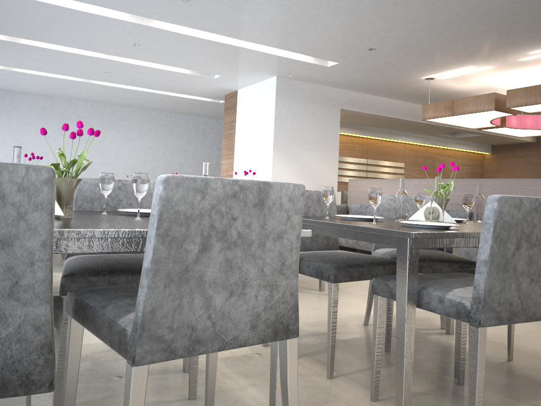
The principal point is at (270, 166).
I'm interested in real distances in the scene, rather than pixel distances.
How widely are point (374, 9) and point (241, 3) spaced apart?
4.11 feet

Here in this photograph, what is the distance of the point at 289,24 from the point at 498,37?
2217 mm

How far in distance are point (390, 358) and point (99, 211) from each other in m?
1.45

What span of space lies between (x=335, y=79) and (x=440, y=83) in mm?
1558

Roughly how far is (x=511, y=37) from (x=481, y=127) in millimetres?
2436

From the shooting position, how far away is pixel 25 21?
5.17 meters

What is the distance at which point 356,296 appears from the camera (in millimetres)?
3461

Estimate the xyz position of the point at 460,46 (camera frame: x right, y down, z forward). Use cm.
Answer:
(216, -136, 531)

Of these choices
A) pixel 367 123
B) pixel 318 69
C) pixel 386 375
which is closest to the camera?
pixel 386 375

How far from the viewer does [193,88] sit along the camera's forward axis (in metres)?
8.19

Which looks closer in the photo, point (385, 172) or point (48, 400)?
point (48, 400)

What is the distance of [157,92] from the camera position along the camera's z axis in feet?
28.6

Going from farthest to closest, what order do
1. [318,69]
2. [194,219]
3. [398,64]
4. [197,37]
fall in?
[318,69]
[398,64]
[197,37]
[194,219]

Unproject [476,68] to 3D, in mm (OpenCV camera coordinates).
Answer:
(2706, -1282, 6127)

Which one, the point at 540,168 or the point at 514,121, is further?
the point at 540,168

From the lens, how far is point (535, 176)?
34.4 feet

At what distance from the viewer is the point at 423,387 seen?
184 cm

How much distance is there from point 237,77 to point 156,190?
647 cm

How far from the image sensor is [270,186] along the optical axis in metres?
1.07

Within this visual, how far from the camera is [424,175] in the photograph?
413 inches

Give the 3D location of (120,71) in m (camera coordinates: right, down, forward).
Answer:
(-2.32, -1.46, 7.23)

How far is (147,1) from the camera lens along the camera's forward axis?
4.46 meters
